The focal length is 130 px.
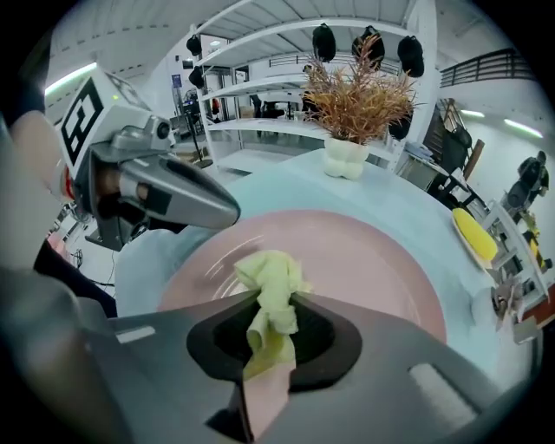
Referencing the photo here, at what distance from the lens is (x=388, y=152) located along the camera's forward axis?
674 mm

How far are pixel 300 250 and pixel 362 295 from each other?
0.081 m

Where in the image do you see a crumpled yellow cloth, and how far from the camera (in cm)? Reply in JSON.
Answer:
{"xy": [270, 282], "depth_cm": 9.7}

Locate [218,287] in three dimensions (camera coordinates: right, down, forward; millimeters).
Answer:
(-54, 59, 111)

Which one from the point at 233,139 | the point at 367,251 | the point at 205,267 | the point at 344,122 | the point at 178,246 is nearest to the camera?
the point at 205,267

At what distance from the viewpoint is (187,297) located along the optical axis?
94 mm

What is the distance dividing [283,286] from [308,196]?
17.0 cm

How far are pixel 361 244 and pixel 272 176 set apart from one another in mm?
215

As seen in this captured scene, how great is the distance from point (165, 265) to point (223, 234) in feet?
0.323

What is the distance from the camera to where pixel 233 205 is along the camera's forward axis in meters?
0.118

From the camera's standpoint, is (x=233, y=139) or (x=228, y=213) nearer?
(x=228, y=213)

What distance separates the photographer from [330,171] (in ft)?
0.875

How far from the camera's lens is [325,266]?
0.438 ft

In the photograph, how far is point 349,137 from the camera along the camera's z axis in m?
0.206

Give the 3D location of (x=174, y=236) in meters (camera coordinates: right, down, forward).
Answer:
(-0.149, 0.017, 0.163)

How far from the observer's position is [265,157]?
1.638m

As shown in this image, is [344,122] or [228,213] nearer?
[228,213]

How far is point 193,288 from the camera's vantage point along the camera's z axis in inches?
3.92

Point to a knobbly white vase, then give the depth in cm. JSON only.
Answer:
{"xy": [344, 159], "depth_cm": 23.8}
